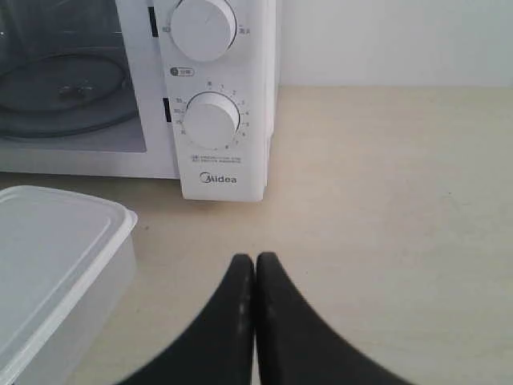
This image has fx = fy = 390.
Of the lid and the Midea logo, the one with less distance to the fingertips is the lid.
